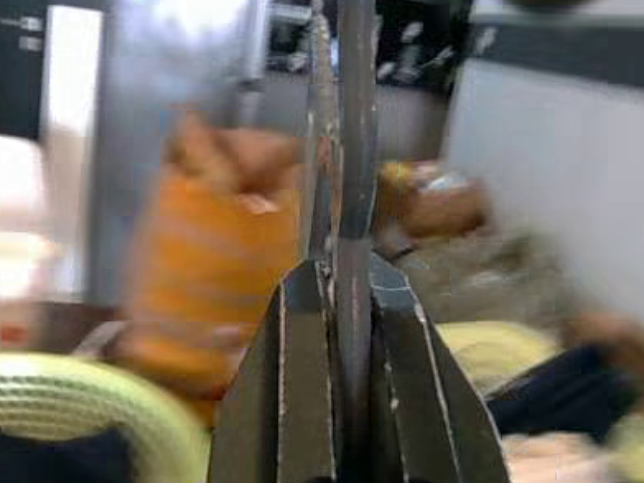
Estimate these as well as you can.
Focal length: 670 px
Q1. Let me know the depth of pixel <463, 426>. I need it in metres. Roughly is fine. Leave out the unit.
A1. 0.07

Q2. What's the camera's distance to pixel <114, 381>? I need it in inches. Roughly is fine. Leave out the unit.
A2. 23

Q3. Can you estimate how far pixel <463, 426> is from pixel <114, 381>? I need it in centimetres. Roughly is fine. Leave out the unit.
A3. 55

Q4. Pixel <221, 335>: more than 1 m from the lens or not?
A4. No

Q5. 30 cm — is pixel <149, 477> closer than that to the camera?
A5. No

